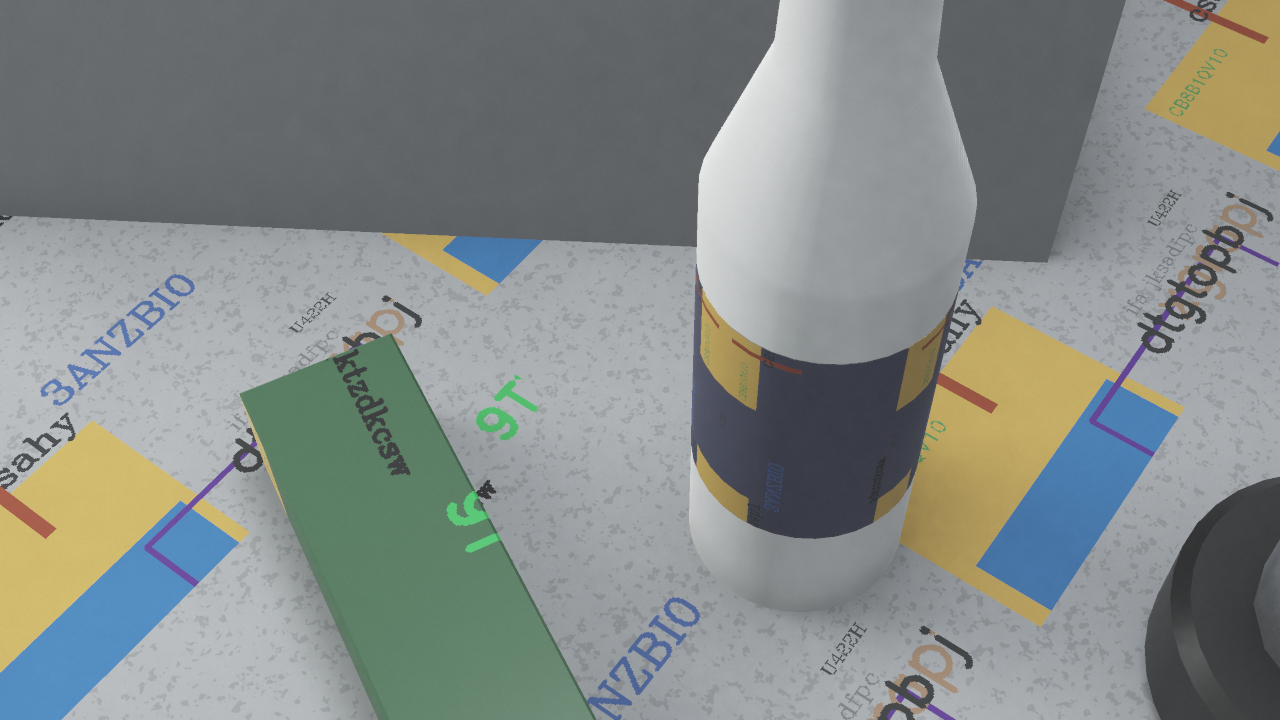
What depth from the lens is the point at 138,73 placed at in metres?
0.480

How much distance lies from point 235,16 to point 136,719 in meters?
0.193

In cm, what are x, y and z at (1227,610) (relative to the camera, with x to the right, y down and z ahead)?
(14.6, 6.2, 40.9)

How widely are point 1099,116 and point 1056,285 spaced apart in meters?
0.078

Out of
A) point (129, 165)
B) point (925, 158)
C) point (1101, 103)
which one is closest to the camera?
point (925, 158)

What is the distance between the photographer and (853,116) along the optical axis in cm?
31.5

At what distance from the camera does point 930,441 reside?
0.481 m

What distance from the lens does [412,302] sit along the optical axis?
0.514 meters

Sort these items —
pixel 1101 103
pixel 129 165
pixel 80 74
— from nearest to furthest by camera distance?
pixel 80 74 < pixel 129 165 < pixel 1101 103

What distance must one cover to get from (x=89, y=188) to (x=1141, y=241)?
0.336m

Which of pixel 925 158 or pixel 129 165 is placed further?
pixel 129 165

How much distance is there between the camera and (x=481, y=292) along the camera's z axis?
1.692 ft

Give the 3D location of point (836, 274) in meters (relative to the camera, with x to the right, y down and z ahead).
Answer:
(0.040, -0.017, 0.334)

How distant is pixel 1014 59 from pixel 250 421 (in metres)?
0.232

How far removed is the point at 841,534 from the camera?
0.417m

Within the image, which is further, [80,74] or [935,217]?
[80,74]

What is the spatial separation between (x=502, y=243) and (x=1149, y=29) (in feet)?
0.803

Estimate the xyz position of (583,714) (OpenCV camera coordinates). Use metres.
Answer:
(-0.013, 0.084, 0.391)

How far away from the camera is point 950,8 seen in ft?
1.442

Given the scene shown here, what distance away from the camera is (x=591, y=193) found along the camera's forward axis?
1.669ft

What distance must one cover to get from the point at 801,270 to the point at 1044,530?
0.542 feet

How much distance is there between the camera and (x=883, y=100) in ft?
1.024

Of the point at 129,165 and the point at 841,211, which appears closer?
the point at 841,211
